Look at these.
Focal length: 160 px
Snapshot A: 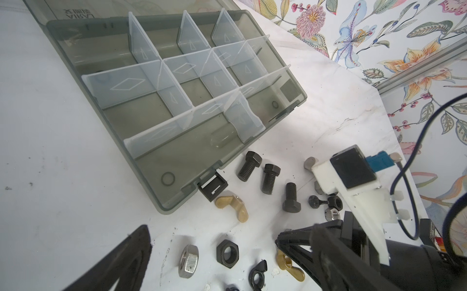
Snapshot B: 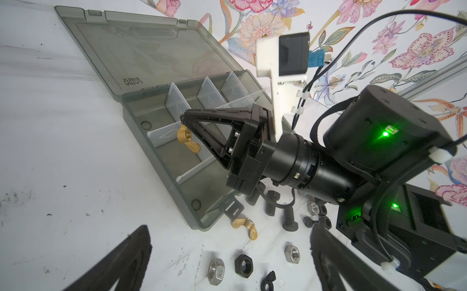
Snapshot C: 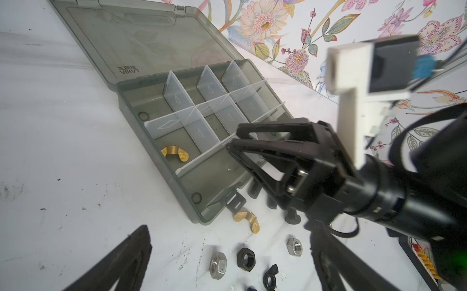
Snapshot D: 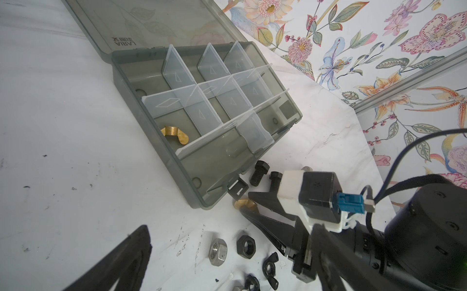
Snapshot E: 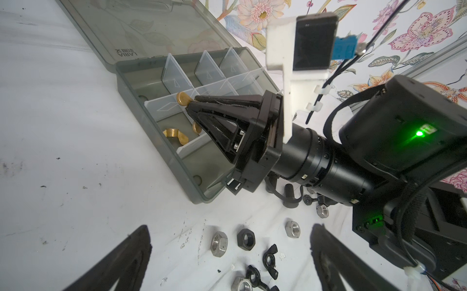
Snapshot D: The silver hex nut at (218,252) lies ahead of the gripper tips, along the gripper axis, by 55 millimeters.
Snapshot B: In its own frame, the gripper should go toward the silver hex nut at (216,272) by 16 millimeters left and 140 millimeters down.
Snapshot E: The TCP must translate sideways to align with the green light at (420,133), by 131 millimeters right.
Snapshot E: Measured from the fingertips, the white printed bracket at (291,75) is 111 millimeters away.
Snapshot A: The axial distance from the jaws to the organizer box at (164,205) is 45 millimeters.
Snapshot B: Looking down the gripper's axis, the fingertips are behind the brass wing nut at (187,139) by 129 millimeters.
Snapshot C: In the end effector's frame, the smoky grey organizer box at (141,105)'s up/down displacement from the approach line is 19 millimeters up.
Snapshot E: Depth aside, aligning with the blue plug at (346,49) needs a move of 84 millimeters right and 90 millimeters up.
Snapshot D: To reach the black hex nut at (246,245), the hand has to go right.
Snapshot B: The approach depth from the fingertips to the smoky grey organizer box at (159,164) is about 112 millimeters.
